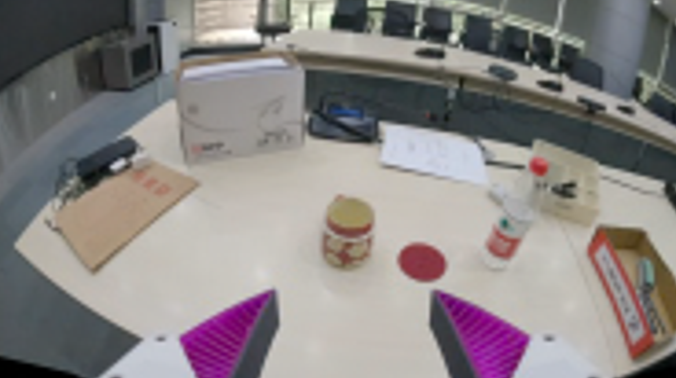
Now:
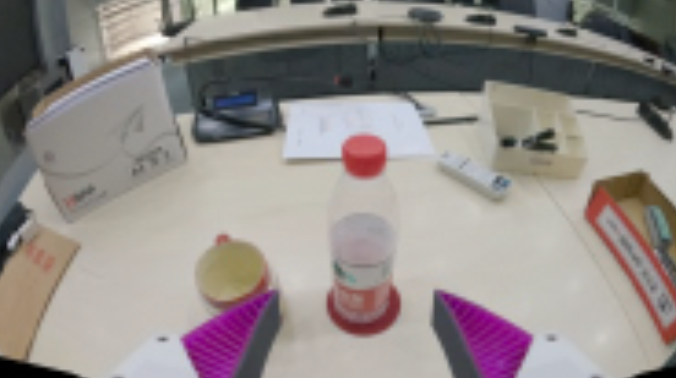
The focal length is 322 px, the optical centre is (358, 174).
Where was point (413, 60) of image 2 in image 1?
[484, 111]
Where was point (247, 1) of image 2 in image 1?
[342, 21]
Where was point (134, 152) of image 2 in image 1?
[266, 127]
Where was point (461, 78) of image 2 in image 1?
[522, 134]
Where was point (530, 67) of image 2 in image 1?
[587, 137]
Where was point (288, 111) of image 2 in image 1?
[385, 130]
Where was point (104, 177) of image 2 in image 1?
[234, 139]
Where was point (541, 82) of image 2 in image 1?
[594, 153]
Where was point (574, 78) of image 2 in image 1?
[625, 155]
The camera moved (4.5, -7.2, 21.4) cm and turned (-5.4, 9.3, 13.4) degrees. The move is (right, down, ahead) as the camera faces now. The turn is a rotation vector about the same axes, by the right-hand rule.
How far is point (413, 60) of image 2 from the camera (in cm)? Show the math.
Match in image 1: (484, 111)
Lens distortion: too large to triangulate
Depth by eye ~ 188.8 cm
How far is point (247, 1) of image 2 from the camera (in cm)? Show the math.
Match in image 1: (342, 21)
Lens distortion: too large to triangulate
Depth by eye ~ 376.7 cm
